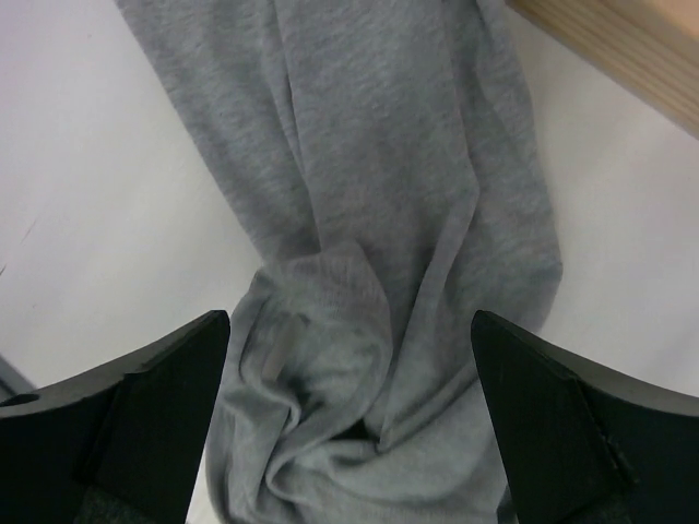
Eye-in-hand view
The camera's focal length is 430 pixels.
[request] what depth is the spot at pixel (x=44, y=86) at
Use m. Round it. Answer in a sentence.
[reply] Seen from the camera, the spot at pixel (x=44, y=86) lies at a depth of 0.26 meters.
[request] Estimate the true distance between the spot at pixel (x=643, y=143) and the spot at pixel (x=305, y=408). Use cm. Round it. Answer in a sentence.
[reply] The actual distance between the spot at pixel (x=643, y=143) and the spot at pixel (x=305, y=408) is close to 21 centimeters.
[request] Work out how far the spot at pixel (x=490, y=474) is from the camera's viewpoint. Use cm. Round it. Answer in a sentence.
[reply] In this image, the depth of the spot at pixel (x=490, y=474) is roughly 19 centimeters.
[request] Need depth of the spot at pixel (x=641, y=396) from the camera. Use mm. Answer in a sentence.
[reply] The spot at pixel (x=641, y=396) appears at a camera distance of 76 millimeters.
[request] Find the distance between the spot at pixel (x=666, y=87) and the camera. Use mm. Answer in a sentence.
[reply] In this image, the depth of the spot at pixel (x=666, y=87) is roughly 184 millimeters.
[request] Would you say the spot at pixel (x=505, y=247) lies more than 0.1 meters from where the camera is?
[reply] yes
